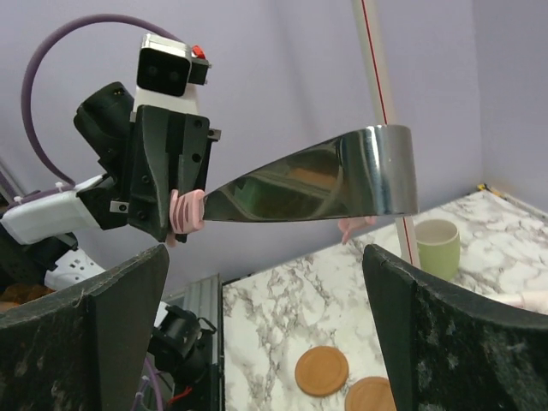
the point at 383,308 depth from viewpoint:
12.2cm.
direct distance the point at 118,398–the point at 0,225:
50.4cm.
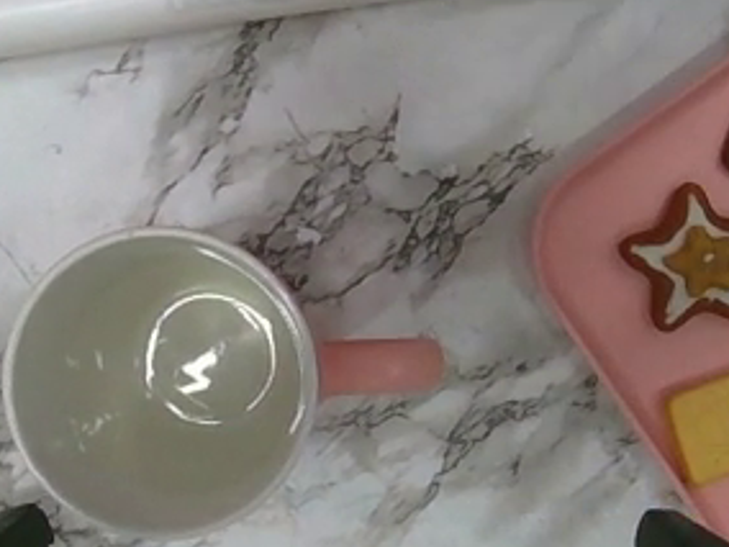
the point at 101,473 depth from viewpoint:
28.2cm.
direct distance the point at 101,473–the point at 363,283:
12.4cm.
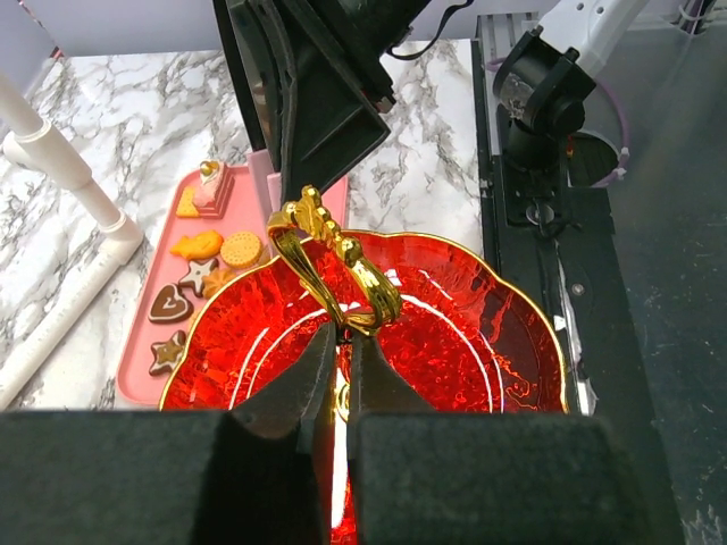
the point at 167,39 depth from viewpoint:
76.5cm.
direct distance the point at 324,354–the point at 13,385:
48.1cm.
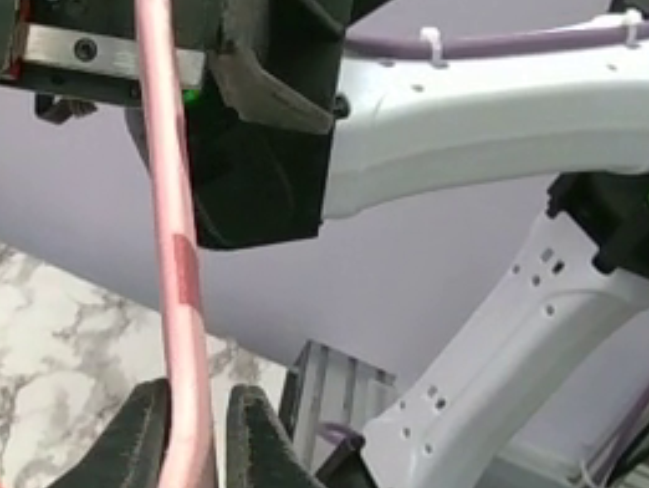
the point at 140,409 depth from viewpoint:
12.7cm.
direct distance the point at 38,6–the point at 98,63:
2.4cm.
